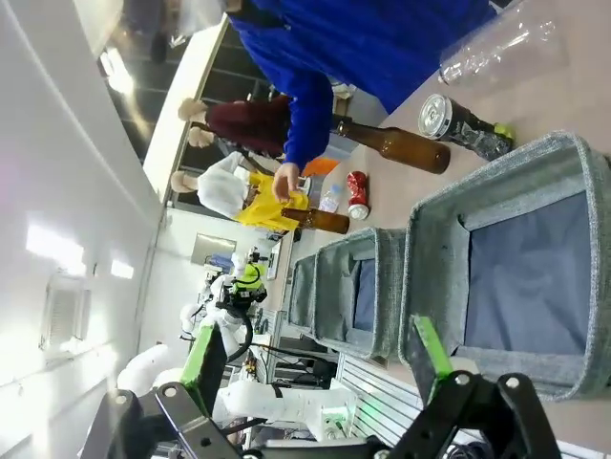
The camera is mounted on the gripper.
Q: What depth would a depth sensor at the camera report for the dark can seen at (463, 125), in m?
A: 0.369 meters
Q: Depth-wise, how much farther is point (510, 43) than point (539, 69), in m?
A: 0.057 meters
Q: what depth is point (83, 103) at
(in m)
A: 2.407 meters
Q: How do point (116, 52) and point (36, 285) compare, which is closer to the camera?
A: point (36, 285)
Q: How far does point (201, 426) lie from the point of view of this shot, in m?
A: 0.081 meters
